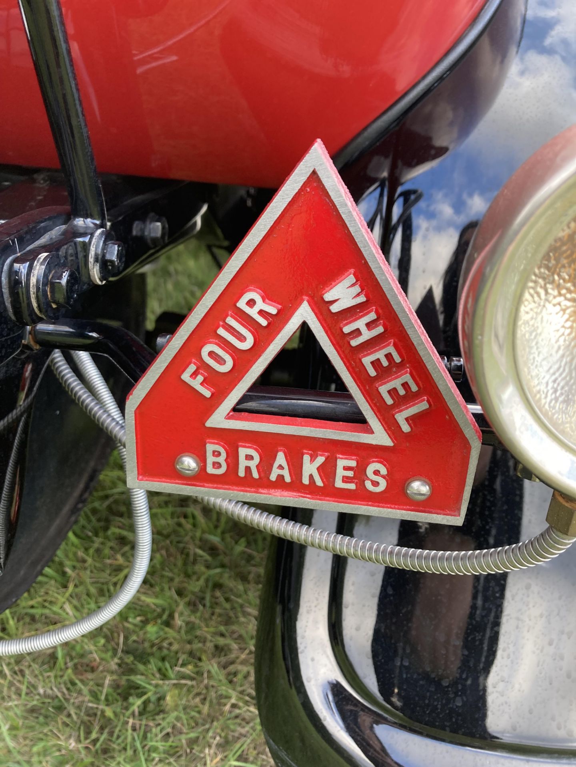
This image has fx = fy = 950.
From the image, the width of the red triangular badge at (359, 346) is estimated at 171 mm.
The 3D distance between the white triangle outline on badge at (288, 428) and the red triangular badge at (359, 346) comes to 65 mm.
